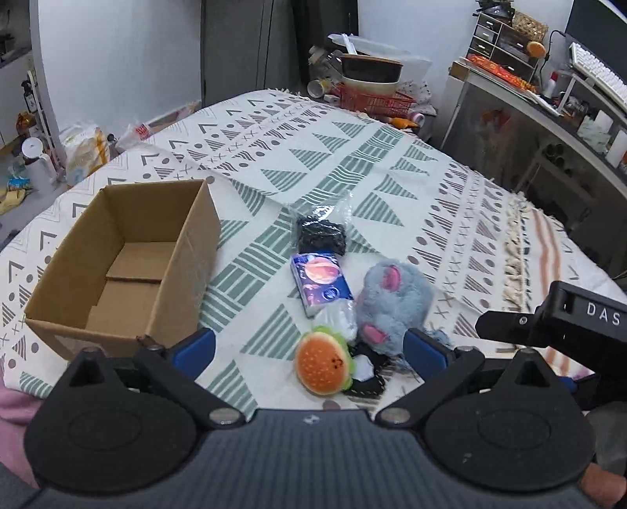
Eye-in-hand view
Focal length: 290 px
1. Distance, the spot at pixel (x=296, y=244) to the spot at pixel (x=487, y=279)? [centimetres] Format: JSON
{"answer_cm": 28.3}
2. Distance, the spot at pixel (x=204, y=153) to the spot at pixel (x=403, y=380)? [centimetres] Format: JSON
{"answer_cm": 49.4}
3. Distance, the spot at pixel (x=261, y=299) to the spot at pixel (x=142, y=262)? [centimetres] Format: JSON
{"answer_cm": 16.5}
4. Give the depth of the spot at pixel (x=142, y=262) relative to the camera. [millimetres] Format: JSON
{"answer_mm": 327}
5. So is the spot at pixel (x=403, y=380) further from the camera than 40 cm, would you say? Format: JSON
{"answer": false}
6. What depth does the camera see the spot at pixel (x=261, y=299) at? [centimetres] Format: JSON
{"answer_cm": 31.3}
